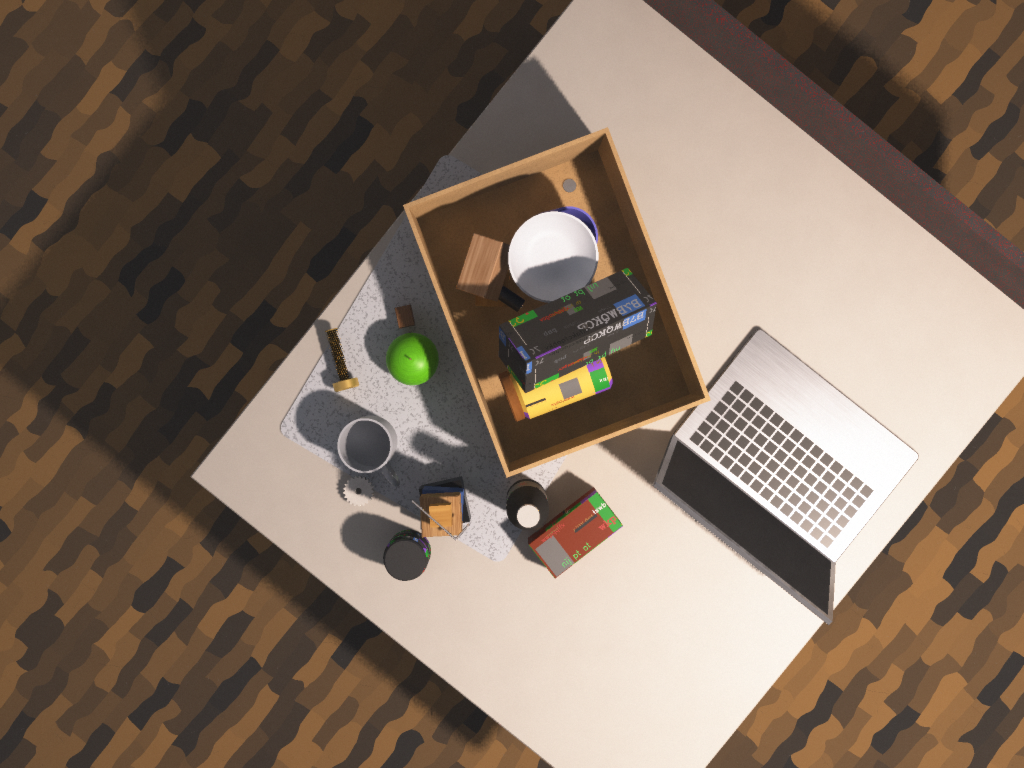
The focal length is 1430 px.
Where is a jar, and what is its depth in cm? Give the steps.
Pixel: (407, 555)
Edge pixels: (395, 578), (418, 532)
Apparent size = √((418 − 395)² + (578 − 532)²) = 51 px
Real size ≈ 7.3 cm
Depth = focal length × real size / apparent size = 1430 × 7.3 / 51 = 204.7 cm
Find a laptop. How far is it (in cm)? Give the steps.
Pixel: (782, 468)
Edge pixels: (702, 404), (861, 529)
Apparent size = √((861 − 702)² + (529 − 404)²) = 202 px
Real size ≈ 30.1 cm
Depth = focal length × real size / apparent size = 1430 × 30.1 / 202 = 213.1 cm
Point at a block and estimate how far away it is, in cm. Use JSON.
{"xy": [438, 499], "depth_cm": 196.8}
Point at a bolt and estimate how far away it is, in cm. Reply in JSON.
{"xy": [340, 363], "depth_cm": 211.1}
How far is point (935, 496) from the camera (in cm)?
276.6
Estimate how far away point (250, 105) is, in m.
2.750
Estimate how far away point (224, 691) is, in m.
2.774
